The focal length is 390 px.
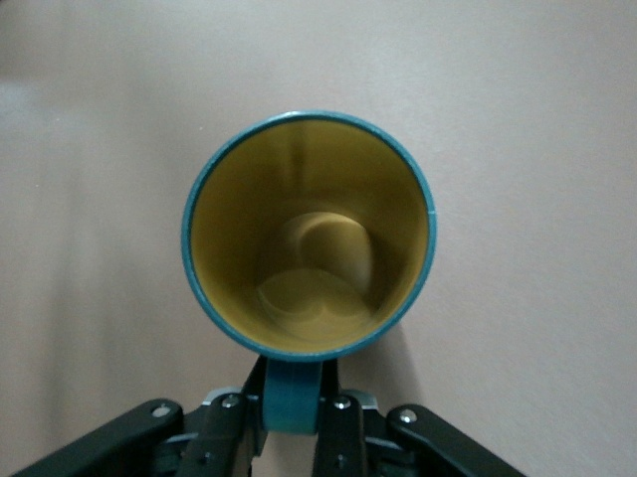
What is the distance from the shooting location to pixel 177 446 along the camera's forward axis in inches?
4.20

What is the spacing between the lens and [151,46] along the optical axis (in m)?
0.34

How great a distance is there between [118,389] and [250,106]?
0.21 metres

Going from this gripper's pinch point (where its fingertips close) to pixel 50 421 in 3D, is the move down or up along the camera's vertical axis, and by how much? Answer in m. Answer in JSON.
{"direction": "down", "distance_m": 0.051}

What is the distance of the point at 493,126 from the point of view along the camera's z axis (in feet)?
0.79

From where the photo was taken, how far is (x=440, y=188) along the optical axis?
0.23m

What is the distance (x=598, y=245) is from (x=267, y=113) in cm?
22.6

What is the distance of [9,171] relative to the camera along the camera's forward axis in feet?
1.08

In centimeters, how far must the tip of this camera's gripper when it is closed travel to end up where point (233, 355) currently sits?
7.6

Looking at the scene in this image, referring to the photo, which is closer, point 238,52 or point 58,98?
point 238,52

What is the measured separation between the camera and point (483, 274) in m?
0.21

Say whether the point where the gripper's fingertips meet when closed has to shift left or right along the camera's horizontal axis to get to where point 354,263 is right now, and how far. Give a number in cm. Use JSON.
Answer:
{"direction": "right", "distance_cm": 2.7}

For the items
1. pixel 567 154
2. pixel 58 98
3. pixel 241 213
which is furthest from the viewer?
pixel 58 98

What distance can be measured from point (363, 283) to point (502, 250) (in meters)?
0.08

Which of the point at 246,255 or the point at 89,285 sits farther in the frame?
the point at 89,285

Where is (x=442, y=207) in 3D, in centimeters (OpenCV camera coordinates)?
(7.2, -2.1, 22.9)

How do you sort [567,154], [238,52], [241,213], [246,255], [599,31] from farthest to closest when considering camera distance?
1. [238,52]
2. [599,31]
3. [567,154]
4. [246,255]
5. [241,213]

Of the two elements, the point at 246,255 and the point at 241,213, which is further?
the point at 246,255

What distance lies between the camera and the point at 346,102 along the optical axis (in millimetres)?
271

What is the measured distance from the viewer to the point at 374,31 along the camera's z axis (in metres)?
0.29

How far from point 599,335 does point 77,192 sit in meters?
0.36

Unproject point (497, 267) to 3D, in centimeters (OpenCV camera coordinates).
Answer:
(9.6, 1.4, 21.1)

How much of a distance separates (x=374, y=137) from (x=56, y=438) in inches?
10.47

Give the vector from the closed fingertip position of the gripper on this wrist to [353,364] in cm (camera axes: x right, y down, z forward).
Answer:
(2.8, 0.4, 4.6)

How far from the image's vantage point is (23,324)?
0.889ft

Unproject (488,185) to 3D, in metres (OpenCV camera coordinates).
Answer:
(0.099, -0.034, 0.227)

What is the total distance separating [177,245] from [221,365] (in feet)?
0.29
